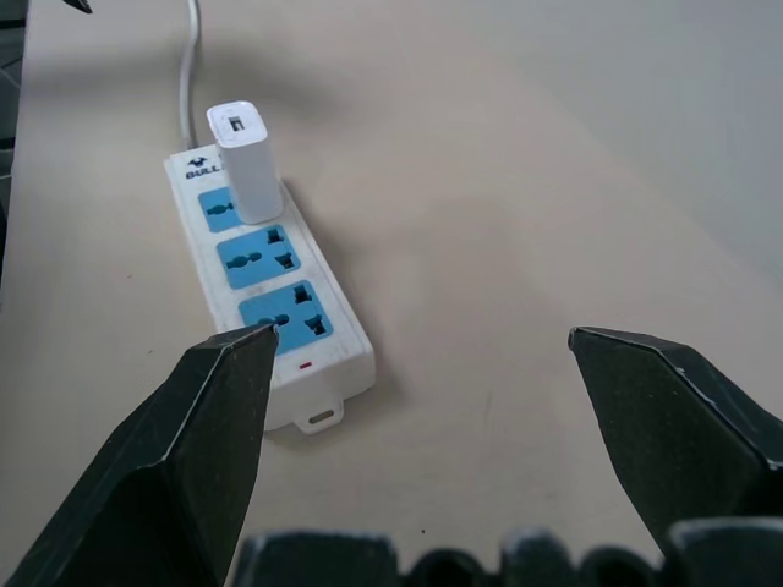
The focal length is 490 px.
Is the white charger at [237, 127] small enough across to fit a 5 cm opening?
yes
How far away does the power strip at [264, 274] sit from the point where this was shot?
Estimated at 21.9 cm.
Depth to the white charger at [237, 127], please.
It's about 21.8 cm away.
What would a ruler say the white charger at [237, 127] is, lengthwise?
About 5.7 cm, I think.
